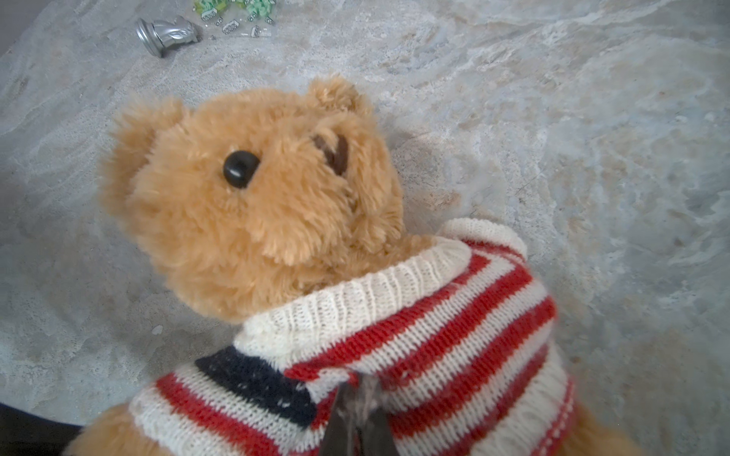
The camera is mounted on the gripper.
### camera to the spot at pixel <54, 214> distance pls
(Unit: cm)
about 24.5 cm

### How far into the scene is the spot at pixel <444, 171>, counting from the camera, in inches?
about 7.5 in

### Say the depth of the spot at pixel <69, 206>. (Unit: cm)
about 24.5 cm

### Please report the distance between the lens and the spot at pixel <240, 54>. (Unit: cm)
about 25.6 cm

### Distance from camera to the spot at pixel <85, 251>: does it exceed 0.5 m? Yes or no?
no

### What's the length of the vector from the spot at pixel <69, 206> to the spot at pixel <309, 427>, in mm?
about 312 mm

